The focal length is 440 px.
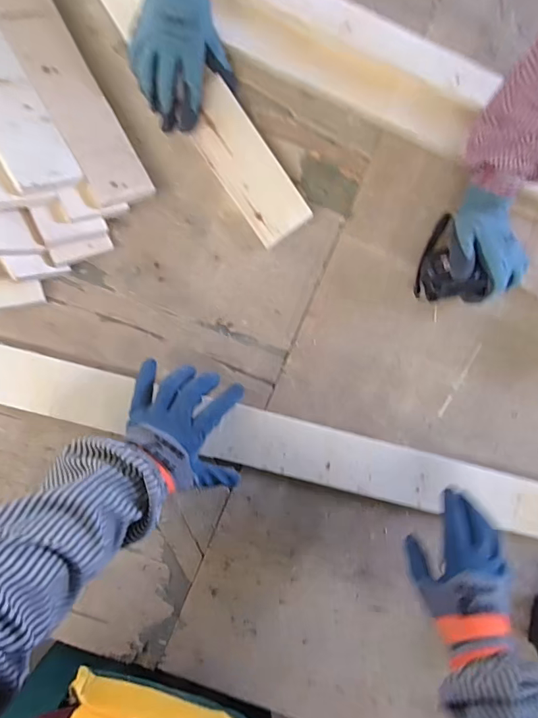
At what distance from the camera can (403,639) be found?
1.830ft

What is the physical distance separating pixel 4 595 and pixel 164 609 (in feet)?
0.90

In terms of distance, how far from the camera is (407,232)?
1.956 ft

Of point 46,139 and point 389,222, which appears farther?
point 389,222

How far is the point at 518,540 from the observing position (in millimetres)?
565

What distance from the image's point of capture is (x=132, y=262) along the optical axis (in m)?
0.57

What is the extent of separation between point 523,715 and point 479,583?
0.11 meters

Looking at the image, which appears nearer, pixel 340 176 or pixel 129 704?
pixel 129 704

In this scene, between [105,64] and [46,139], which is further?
[105,64]

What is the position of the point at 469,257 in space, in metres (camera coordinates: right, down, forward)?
(0.237, -0.114, 0.536)

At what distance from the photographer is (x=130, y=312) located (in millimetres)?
567

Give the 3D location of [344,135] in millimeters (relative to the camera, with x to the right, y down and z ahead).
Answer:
(96, -278, 598)

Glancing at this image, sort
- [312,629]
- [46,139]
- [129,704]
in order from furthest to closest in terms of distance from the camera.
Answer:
[312,629]
[46,139]
[129,704]

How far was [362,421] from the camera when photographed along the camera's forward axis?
0.57 metres

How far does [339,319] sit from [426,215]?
17.9 centimetres

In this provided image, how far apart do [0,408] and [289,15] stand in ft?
1.93

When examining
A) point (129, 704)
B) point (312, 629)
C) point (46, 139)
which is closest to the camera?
point (129, 704)

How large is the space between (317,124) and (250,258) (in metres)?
0.19

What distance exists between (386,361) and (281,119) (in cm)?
33.4

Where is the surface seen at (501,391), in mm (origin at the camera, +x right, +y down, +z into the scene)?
(315, 50, 593)

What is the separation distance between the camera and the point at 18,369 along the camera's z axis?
0.53 metres

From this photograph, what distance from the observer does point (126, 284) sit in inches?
22.41

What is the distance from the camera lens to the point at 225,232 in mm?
575
